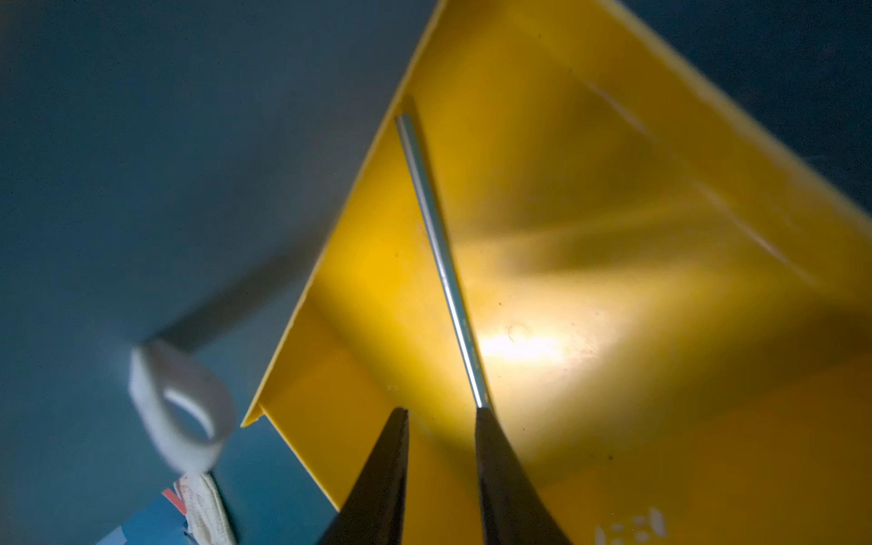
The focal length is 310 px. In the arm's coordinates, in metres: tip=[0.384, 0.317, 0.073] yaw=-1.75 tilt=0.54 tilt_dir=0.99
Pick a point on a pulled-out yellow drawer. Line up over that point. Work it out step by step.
Pulled-out yellow drawer: at (664, 262)
Spot straight below the gripper: (504, 351)
Error right in the picture ≈ 0.053 m
Error up in the picture ≈ 0.047 m
Picture right, in the arm's axes = (cos(yaw), sin(yaw)) = (cos(-1.75), sin(-1.75)) = (-0.178, -0.984)
Picture up, in the arm's axes = (-sin(yaw), cos(yaw)) = (0.984, -0.178)
Move = error right × picture right + error up × picture up = 0.053 × (-0.178, -0.984) + 0.047 × (0.984, -0.178) = (0.037, -0.061) m
New position = tip + move = (0.384, 0.317) + (0.037, -0.061) = (0.421, 0.256) m
Distance to move = √(0.037² + (-0.061)²) = 0.071 m
Lined up before moving (within 0.02 m)? 0.071 ≥ 0.02, so no
